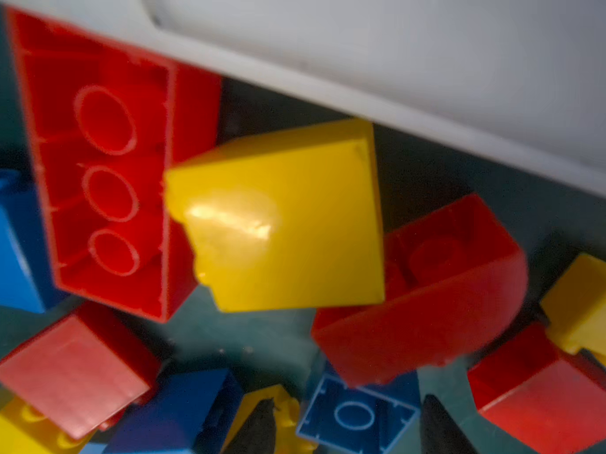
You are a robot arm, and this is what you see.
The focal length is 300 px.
> Wedging a spacer between the red brick at pixel (108, 183) and the yellow brick at pixel (282, 220), should it be placed just right or left of the yellow brick at pixel (282, 220) in the image?
Left.
> Would a sideways shift to the camera's left take the gripper toward or away from the red brick at pixel (108, 183)?
Toward.
